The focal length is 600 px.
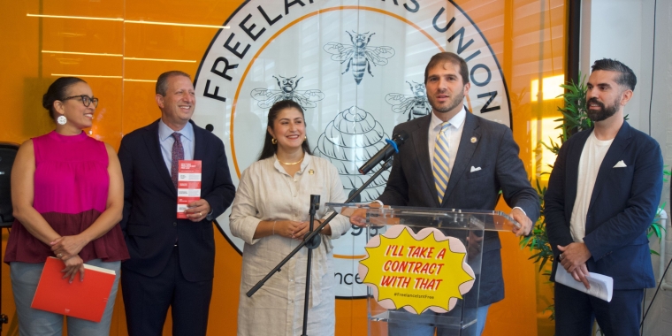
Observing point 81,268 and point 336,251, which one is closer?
point 81,268

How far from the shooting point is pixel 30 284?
3039 mm

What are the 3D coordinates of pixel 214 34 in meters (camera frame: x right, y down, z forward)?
(-0.88, -0.96, 4.35)

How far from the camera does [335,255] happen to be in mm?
4445

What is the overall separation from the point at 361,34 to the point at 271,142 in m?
1.54

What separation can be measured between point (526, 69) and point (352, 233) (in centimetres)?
188

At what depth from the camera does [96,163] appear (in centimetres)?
320

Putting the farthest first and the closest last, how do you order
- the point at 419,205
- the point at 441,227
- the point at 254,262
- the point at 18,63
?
1. the point at 18,63
2. the point at 254,262
3. the point at 419,205
4. the point at 441,227

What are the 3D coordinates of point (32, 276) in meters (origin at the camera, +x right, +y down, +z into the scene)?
(-1.54, 0.55, 3.04)

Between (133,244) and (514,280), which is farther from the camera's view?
(514,280)

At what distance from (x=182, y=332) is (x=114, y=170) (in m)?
0.99

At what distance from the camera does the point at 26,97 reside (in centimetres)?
406

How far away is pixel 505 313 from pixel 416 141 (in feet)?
8.24

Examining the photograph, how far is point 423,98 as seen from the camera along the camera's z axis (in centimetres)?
459

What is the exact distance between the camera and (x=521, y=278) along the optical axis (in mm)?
4656

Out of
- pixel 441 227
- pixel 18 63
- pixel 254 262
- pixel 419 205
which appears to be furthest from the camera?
pixel 18 63

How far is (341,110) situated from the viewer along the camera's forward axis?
4.48 meters

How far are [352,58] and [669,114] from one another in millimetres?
2294

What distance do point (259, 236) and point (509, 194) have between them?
1294mm

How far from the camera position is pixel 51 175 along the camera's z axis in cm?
307

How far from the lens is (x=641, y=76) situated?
14.8 feet

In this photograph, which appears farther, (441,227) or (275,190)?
(275,190)

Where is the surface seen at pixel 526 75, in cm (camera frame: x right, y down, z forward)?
(149, -72, 470)
